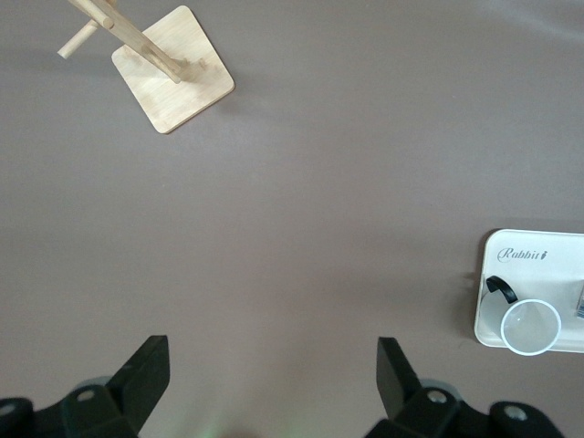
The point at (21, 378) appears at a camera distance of 69.5 cm.
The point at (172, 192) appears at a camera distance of 64.1 cm.
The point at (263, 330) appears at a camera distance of 66.9 cm.
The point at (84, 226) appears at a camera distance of 65.3 cm.
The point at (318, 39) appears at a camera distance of 60.0 cm.
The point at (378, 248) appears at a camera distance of 64.3 cm.
